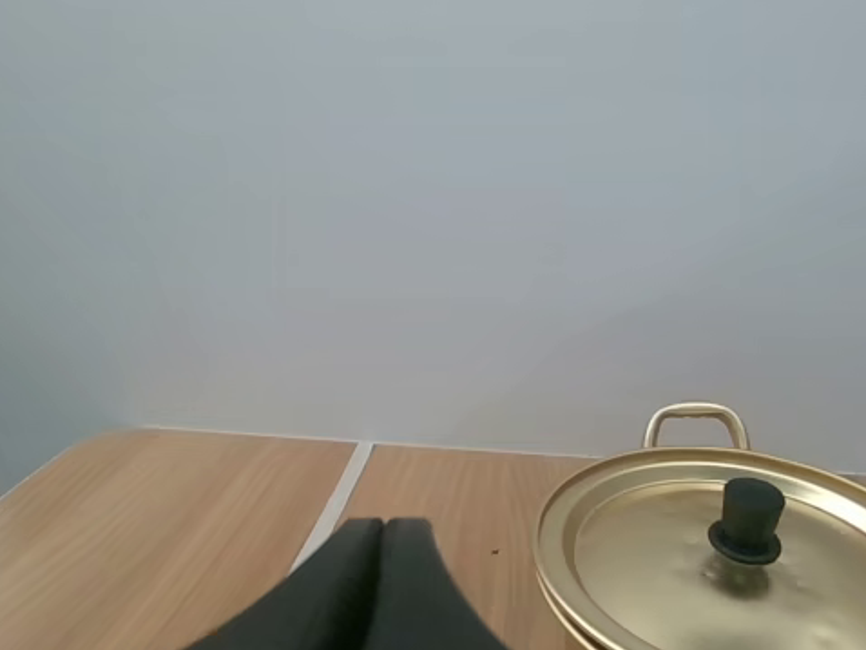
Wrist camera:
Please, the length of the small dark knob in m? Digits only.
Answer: 0.033
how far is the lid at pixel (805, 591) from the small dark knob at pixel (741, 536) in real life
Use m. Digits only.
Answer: 0.029
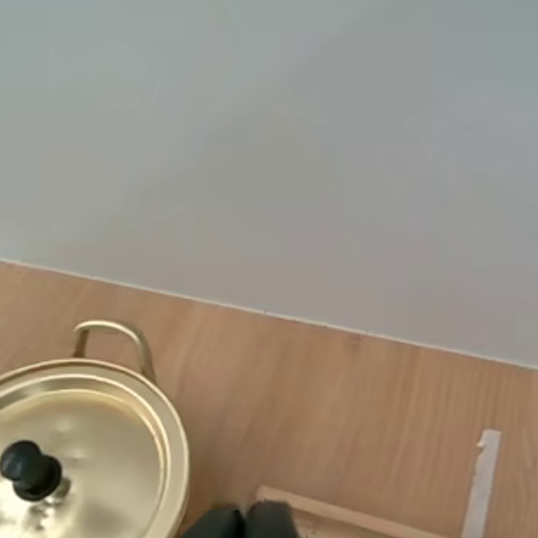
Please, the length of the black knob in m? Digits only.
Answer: 0.034
